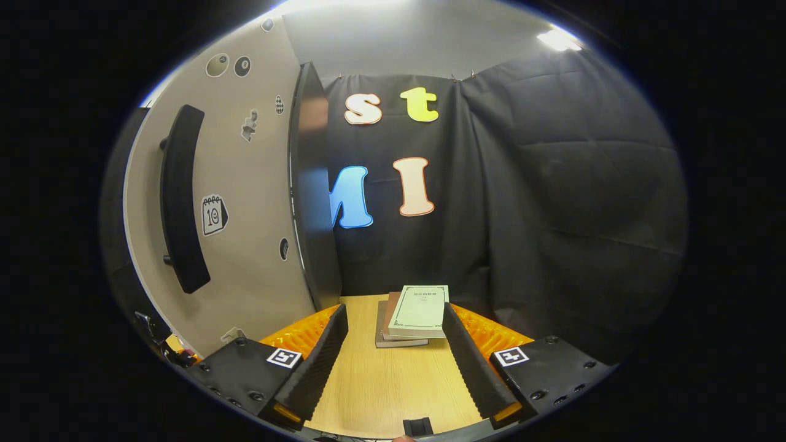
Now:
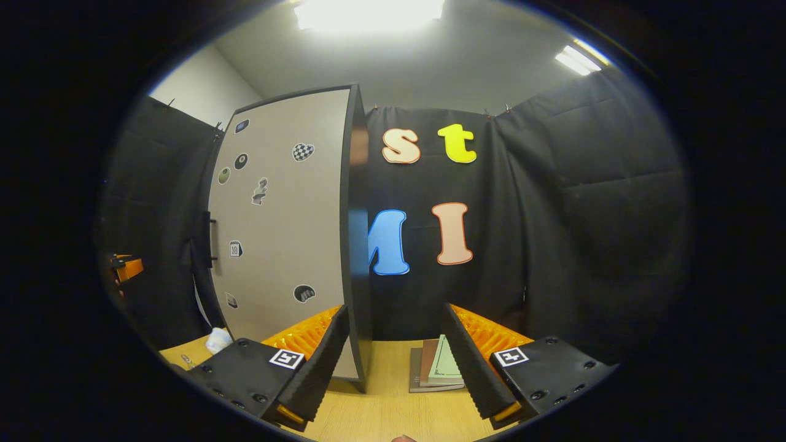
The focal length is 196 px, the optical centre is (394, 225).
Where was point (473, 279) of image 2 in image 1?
[437, 230]
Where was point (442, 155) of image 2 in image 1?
[404, 115]
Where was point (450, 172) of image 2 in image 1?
[412, 131]
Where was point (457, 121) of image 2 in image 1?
[420, 85]
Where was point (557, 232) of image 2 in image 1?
[521, 188]
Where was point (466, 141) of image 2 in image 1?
[429, 102]
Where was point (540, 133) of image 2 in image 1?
[506, 93]
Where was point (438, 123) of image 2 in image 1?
[401, 87]
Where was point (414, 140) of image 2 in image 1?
[376, 103]
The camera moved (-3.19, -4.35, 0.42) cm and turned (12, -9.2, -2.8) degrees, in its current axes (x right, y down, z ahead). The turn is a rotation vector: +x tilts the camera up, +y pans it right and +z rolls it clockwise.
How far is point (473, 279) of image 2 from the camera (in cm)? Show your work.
Match in image 1: (437, 230)
Lens distortion: too large to triangulate
Depth by eye ≈ 83.1 cm
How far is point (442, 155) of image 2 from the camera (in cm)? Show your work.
Match in image 1: (404, 115)
Lens distortion: too large to triangulate
Depth by eye ≈ 92.1 cm
